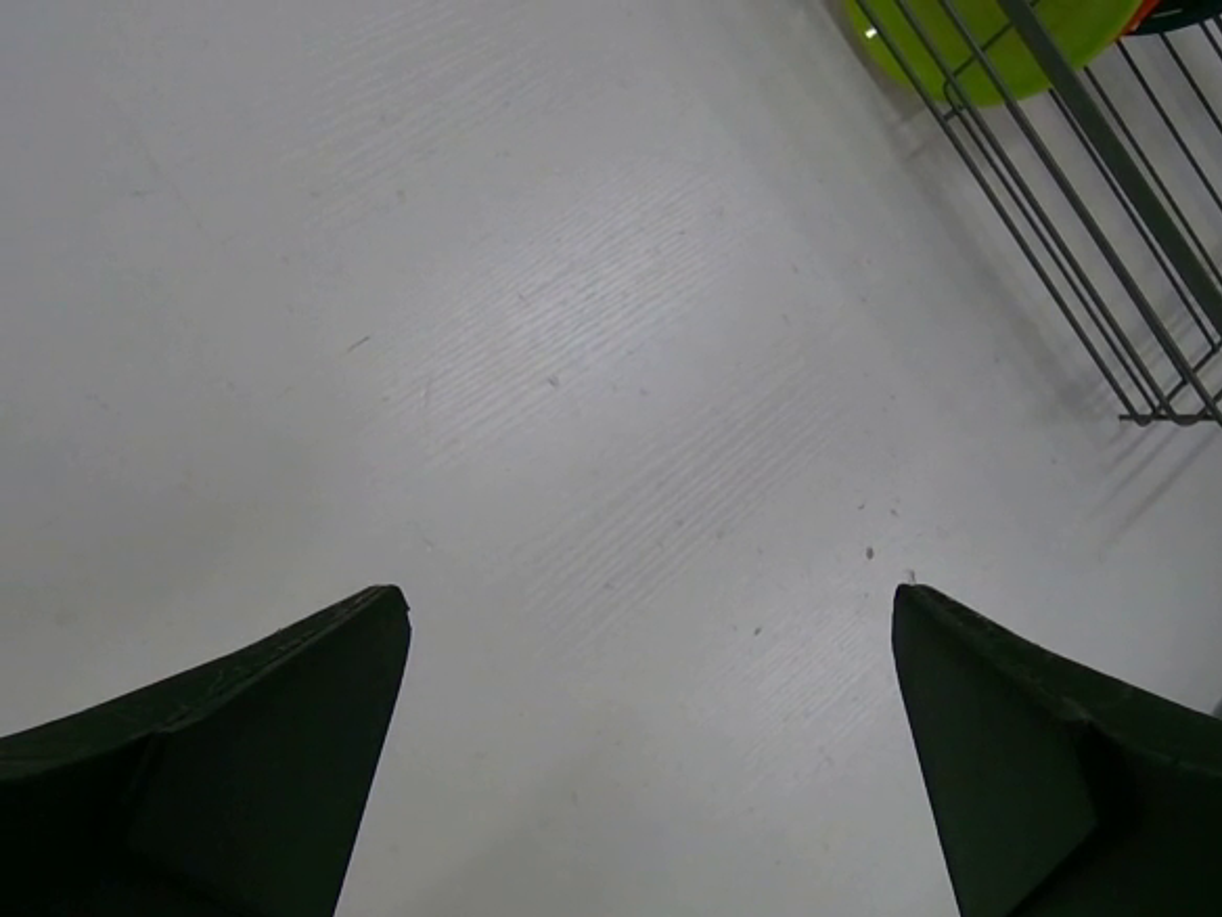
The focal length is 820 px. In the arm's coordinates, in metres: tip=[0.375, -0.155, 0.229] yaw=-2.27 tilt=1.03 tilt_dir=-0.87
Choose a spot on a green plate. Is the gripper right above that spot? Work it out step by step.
Green plate: at (1084, 40)
Spot straight below the gripper: (525, 608)
Error right in the picture ≈ 0.228 m
Error up in the picture ≈ 0.245 m
Picture right, in the arm's axes = (cos(yaw), sin(yaw)) = (cos(-2.27), sin(-2.27)) = (-0.644, -0.765)
Picture up, in the arm's axes = (-sin(yaw), cos(yaw)) = (0.765, -0.644)
Move = error right × picture right + error up × picture up = 0.228 × (-0.644, -0.765) + 0.245 × (0.765, -0.644) = (0.041, -0.332) m
Goal = tip + move = (0.375, -0.155) + (0.041, -0.332) = (0.416, -0.487) m
Distance to move = √(0.041² + (-0.332)²) = 0.335 m
Lined up (within 0.02 m)? 0.335 ≥ 0.02, so no
